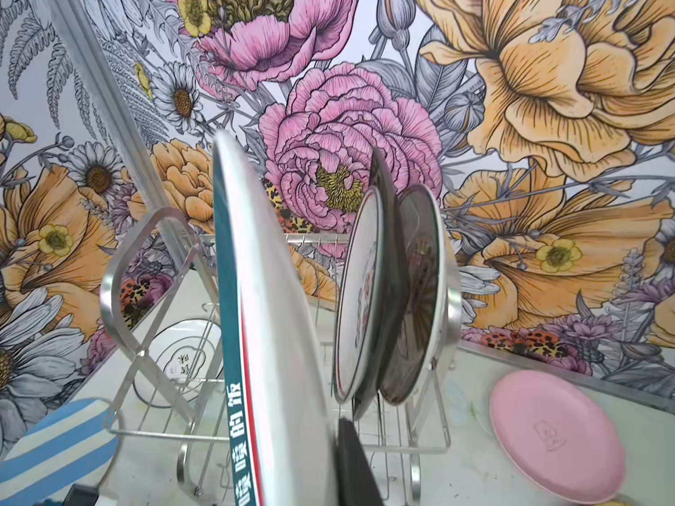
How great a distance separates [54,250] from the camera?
0.569 meters

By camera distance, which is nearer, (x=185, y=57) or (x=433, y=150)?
(x=433, y=150)

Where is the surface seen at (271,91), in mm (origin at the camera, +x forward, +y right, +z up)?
(507, -111, 250)

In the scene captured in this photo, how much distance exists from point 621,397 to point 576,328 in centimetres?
16.3

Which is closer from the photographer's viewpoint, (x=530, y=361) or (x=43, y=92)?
(x=43, y=92)

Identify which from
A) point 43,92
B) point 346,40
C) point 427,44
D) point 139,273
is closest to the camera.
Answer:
point 427,44

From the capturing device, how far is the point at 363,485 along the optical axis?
6.6 cm

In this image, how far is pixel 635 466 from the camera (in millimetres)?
510

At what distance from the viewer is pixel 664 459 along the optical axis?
1.698 feet

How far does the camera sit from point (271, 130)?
0.550 metres

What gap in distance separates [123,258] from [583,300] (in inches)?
26.91

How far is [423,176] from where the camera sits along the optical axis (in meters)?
0.506

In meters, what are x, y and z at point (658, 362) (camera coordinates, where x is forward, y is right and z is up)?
(0.564, 0.572, -0.183)

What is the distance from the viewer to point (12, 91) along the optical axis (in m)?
0.477

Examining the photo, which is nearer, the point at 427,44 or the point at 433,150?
the point at 427,44

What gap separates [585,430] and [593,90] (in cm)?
51.2

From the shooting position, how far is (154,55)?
538 millimetres

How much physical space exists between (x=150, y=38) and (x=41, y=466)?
2.415ft

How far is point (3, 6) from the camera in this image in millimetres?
454

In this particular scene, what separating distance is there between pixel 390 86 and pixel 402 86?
0.017m

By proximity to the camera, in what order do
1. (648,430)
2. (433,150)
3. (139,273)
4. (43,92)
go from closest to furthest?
(433,150)
(43,92)
(648,430)
(139,273)

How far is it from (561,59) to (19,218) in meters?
0.843

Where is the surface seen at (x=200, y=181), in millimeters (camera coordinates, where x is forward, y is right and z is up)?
(693, -320, 152)
